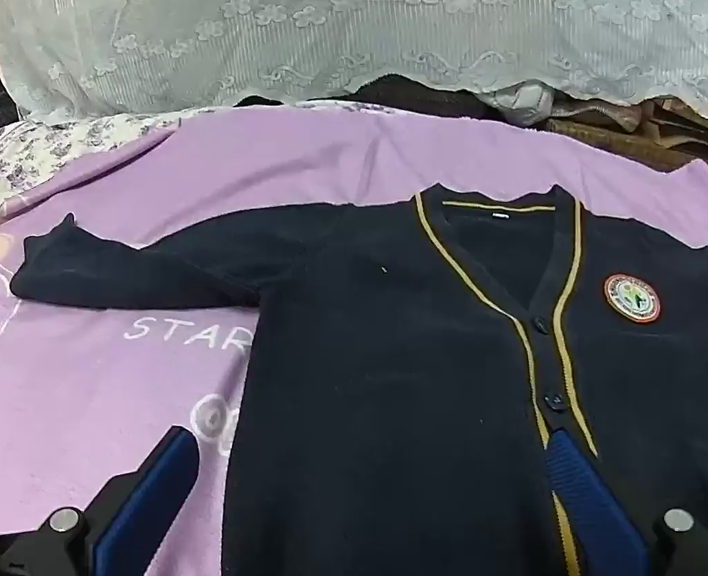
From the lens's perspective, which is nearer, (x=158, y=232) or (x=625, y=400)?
(x=625, y=400)

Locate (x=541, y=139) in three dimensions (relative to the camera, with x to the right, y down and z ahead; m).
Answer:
(0.213, -0.175, 0.434)

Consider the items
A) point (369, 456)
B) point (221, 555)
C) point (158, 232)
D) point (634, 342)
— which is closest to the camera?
point (221, 555)

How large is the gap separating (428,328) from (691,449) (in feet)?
0.58

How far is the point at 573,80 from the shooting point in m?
0.52

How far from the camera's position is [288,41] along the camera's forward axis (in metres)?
0.58

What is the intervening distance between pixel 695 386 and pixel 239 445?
0.27 metres

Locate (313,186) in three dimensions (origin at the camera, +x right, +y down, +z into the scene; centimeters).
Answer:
(-3.8, -9.5, 38.9)

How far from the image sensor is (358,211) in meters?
0.36

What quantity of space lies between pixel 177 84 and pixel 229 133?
0.29 metres

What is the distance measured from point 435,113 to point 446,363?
0.52m

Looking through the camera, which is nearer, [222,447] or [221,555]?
[221,555]

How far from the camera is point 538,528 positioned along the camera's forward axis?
0.14m

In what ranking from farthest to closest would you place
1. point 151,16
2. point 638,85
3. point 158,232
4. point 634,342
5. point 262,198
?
point 151,16 → point 638,85 → point 262,198 → point 158,232 → point 634,342

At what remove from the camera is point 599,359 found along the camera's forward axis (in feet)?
0.74

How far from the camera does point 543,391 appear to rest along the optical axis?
0.690 ft

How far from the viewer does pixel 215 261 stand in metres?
0.28

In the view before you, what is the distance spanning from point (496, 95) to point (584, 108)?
5.60 inches

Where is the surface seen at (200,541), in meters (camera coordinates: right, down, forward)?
(-0.068, 0.108, 0.150)

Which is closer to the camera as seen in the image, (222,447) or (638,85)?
(222,447)

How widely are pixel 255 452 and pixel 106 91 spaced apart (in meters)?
0.78

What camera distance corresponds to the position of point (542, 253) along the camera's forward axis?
1.053ft

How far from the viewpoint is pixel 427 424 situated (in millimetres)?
196
